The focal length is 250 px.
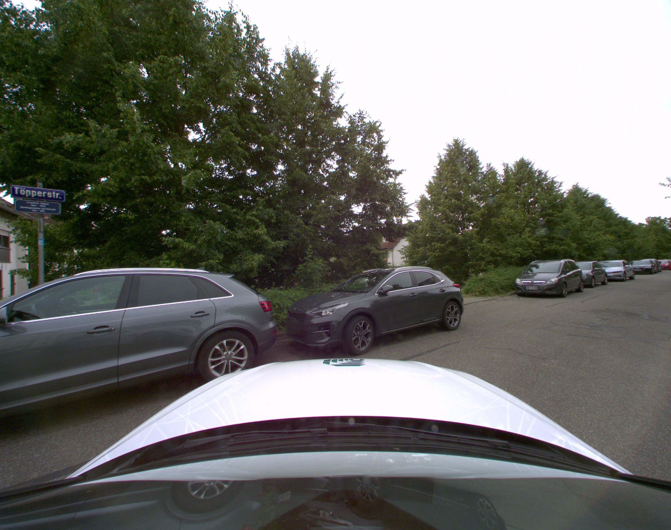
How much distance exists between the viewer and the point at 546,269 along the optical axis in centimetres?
1288

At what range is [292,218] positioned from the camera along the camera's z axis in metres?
8.78

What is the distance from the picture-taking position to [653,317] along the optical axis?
6.69m

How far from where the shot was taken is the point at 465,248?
50.7 ft

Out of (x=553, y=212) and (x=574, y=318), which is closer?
(x=574, y=318)

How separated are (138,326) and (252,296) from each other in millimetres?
1346

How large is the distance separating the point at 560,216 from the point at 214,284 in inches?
1016

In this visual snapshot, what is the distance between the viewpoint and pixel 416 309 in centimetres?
499

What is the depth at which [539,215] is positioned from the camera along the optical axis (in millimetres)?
19979

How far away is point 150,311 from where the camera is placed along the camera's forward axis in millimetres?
2926

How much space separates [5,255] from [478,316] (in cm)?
2946

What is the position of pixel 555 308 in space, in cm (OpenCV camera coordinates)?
(681, 141, 792)

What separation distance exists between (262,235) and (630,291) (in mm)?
16089

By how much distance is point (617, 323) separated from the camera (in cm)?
606

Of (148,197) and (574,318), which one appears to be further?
(574,318)

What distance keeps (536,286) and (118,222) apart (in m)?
15.6

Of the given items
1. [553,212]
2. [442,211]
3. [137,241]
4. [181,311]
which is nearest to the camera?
[181,311]

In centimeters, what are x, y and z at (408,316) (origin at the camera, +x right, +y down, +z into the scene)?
(138, 106, 504)

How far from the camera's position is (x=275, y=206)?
30.3ft

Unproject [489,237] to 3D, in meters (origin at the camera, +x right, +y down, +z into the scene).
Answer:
(9.24, -1.57, 15.58)

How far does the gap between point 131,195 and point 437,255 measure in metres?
15.1

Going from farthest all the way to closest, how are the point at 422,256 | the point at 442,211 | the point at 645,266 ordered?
1. the point at 645,266
2. the point at 422,256
3. the point at 442,211

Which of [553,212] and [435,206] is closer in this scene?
[435,206]
